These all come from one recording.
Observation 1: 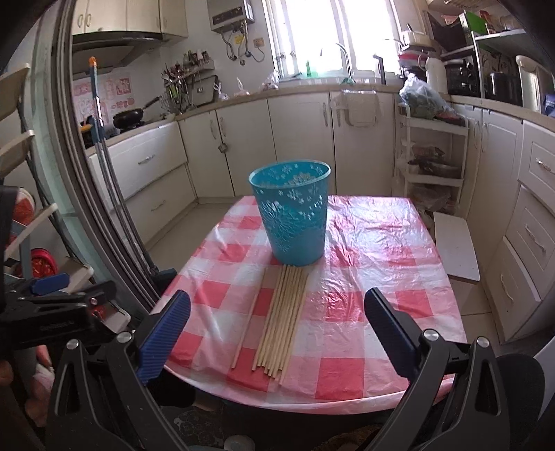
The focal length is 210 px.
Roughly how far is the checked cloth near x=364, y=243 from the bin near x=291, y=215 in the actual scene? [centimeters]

roughly 20.7 centimeters

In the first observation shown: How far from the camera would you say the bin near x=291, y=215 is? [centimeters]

About 29.0 centimeters from the camera.

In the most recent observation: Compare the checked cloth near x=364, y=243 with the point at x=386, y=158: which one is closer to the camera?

The nearer one is the checked cloth near x=364, y=243.

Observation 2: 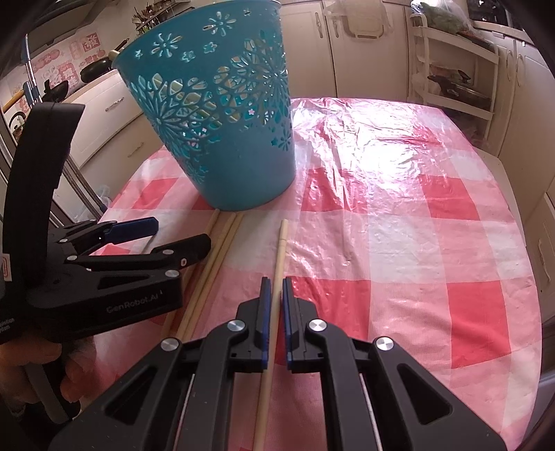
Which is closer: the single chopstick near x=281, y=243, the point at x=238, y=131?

Closer: the point at x=238, y=131

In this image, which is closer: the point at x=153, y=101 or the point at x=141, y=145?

the point at x=153, y=101

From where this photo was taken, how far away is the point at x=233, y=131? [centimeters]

About 12.4 centimeters.

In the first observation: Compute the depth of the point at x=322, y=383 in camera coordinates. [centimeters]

Maybe 19.7 centimeters.

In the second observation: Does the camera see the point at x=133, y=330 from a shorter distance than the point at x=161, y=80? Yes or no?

no

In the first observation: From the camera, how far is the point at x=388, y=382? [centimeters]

Roughly 17.9 centimeters.

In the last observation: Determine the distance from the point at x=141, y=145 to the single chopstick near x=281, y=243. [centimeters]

Close to 135.0 centimeters.

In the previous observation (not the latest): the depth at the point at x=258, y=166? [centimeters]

Somewhere near 133.7 centimeters.

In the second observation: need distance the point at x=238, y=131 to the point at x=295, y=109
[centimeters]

Straight line: 22.8 centimeters.

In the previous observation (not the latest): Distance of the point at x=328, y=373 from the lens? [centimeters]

20.6 centimeters or so.

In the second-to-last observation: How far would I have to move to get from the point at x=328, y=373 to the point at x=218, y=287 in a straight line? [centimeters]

Around 22.7 centimeters, point to point.

